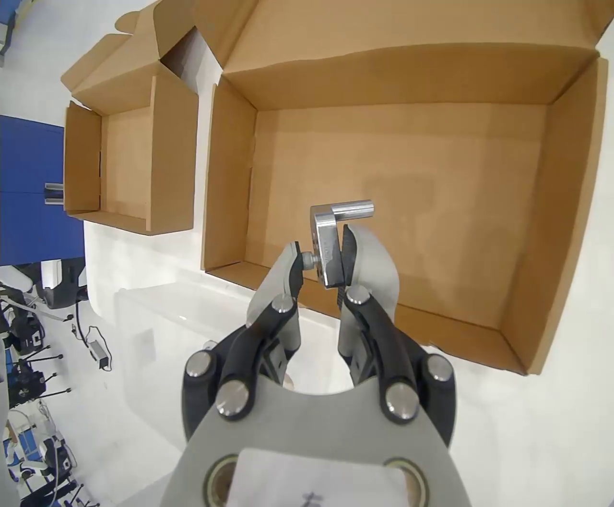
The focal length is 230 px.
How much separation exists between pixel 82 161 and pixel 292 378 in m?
0.597

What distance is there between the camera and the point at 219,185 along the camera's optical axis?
259 millimetres

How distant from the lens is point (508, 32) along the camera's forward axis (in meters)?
0.135

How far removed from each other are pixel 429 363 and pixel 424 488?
3.3 centimetres

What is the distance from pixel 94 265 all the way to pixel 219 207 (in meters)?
0.503

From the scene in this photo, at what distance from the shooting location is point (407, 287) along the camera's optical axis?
23.6cm

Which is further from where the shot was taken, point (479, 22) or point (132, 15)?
point (132, 15)

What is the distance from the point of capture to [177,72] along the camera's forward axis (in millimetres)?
349

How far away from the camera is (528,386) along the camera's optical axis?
204 mm

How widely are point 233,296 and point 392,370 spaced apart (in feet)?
1.029

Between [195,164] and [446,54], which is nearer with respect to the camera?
[446,54]

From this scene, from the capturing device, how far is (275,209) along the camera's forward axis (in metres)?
0.290

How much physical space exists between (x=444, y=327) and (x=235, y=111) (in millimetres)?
314

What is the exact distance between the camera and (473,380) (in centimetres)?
22.4

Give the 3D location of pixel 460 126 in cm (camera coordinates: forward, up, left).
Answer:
(20.5, 10.8, -13.4)

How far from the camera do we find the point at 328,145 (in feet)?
0.837

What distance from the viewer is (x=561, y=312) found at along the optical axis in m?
0.139

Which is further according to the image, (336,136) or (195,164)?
(195,164)

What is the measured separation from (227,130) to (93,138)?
0.433m

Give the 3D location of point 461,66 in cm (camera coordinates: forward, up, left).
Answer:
(16.3, 13.3, -11.0)

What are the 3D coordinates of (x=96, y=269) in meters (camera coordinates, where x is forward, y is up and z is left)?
(0.518, -0.061, 0.527)

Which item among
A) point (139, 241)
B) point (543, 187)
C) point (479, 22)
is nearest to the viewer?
point (479, 22)

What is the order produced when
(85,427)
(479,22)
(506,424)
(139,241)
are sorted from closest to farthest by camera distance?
(479,22)
(506,424)
(139,241)
(85,427)
